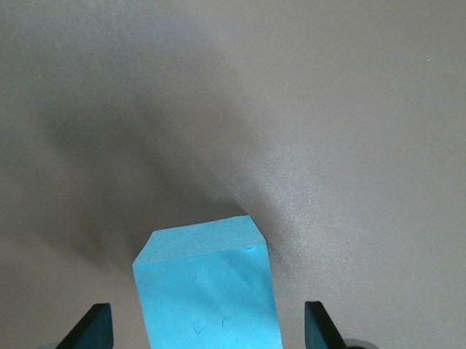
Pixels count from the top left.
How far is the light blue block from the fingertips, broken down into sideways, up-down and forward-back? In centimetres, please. The displacement from the fingertips to the light blue block in the end-effector frame is 0.1 cm to the left, 2.3 cm up and 2.0 cm back.
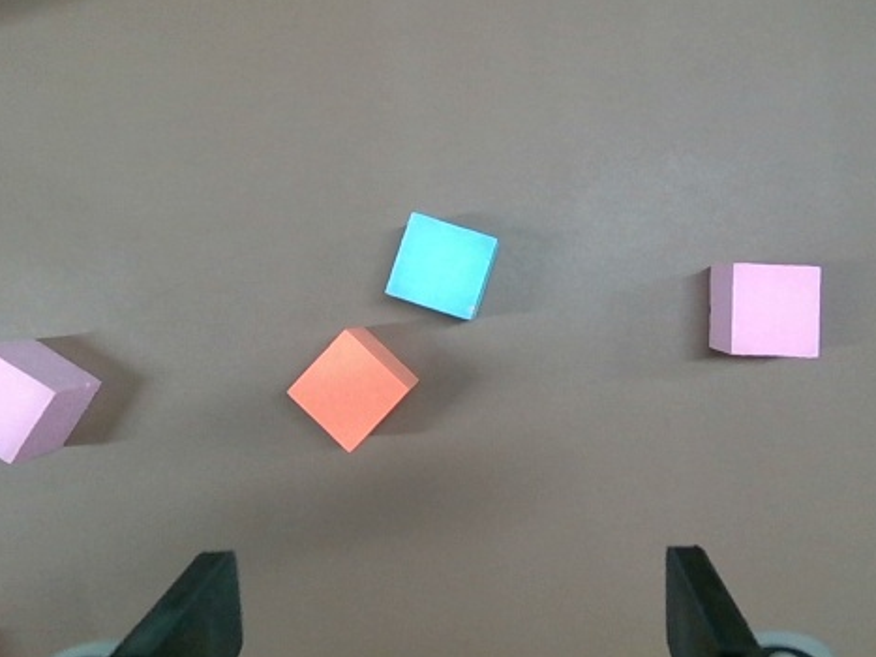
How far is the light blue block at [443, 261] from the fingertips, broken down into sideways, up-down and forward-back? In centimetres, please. The displacement from the fingertips to the light blue block at [443, 261] in the end-effector frame is 2.6 cm to the left, 4.2 cm up and 33.4 cm forward.
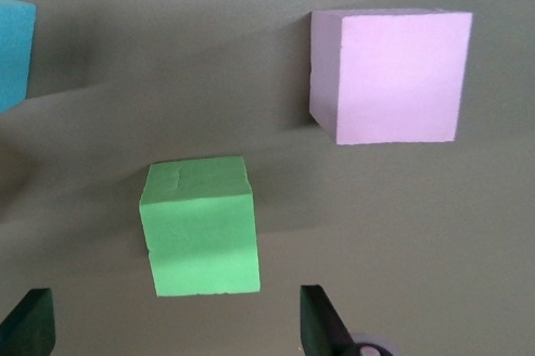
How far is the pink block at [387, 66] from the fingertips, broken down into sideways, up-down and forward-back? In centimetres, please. The displacement from the fingertips to the pink block at [387, 66] in the end-effector frame is 9.6 cm to the right, 8.9 cm up and 4.0 cm forward.
